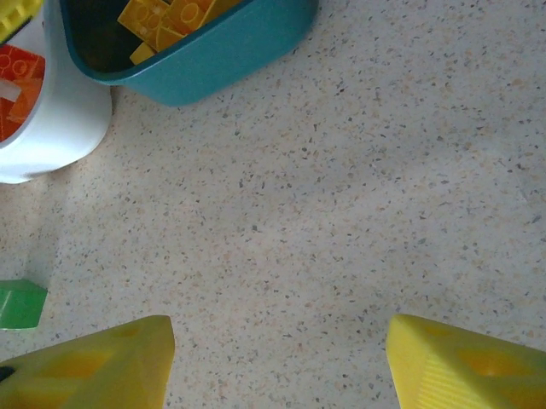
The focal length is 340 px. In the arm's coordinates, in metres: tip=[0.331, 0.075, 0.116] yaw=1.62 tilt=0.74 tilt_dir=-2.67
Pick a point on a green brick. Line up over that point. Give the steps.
Green brick: at (19, 303)
Spot straight below the gripper: (344, 303)
Error right in the picture: about -0.252 m
Error up in the picture: about -0.005 m
Picture right, in the arm's axes = (cos(yaw), sin(yaw)) = (cos(1.62), sin(1.62)) = (-0.049, 0.999)
Picture up, in the arm's axes = (-sin(yaw), cos(yaw)) = (-0.999, -0.049)
Move = error right * picture right + error up * picture up = -0.252 * (-0.049, 0.999) + (-0.005) * (-0.999, -0.049) = (0.017, -0.252) m
Target = tip + move = (0.331, 0.075) + (0.017, -0.252) = (0.348, -0.177) m
Distance to move = sqrt(0.017^2 + (-0.252)^2) = 0.253 m
Lined up before the move (within 0.02 m)? 0.253 >= 0.02, so no
